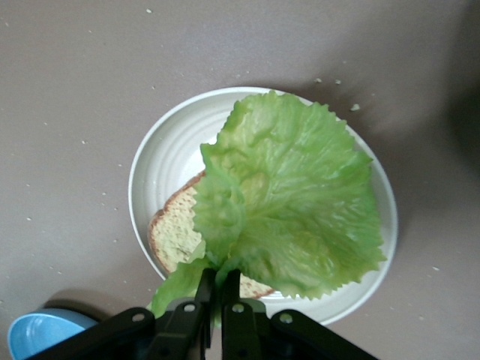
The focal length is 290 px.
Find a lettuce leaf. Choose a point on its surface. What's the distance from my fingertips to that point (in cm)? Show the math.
Where the fingertips would meet: pixel (222, 286), depth ≈ 16.4 cm
Lettuce leaf: pixel (289, 199), depth ≈ 16.3 cm
Forward = object depth − fingertip depth = 16.3 − 16.4 = -0.1 cm
Right of the fingertips ≈ 3.8 cm
Down from the fingertips ≈ -5.0 cm
Total distance = √(forward² + right² + down²) = √((-0.1)² + 3.8² + (-5.0)²) = 6.3 cm
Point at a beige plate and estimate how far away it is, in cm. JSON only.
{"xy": [162, 160], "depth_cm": 22.6}
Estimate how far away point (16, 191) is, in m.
0.312
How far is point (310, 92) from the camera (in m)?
0.193
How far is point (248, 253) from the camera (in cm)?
15.6
